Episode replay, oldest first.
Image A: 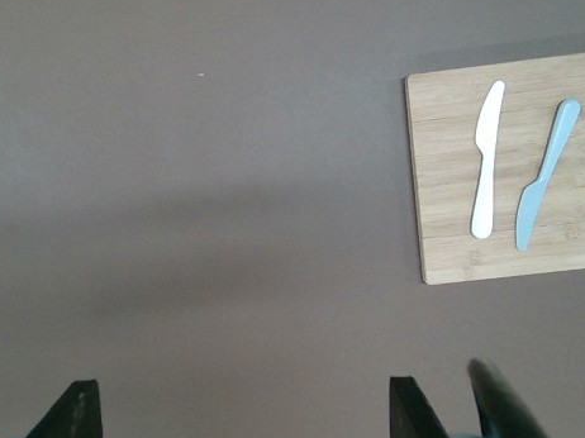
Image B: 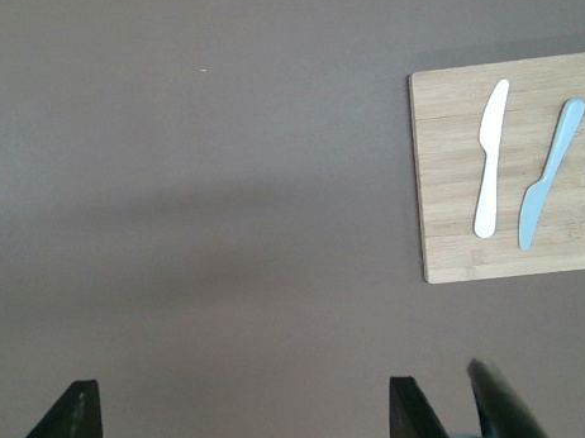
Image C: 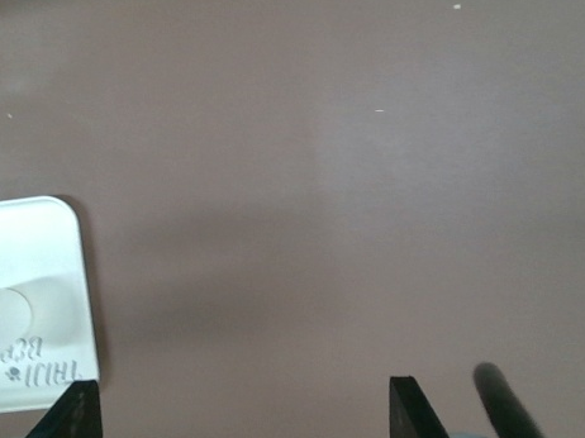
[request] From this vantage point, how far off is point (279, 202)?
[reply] around 50.0cm
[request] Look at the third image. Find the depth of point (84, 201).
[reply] around 50.5cm
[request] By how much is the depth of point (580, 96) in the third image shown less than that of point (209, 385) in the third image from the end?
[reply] 11.4cm
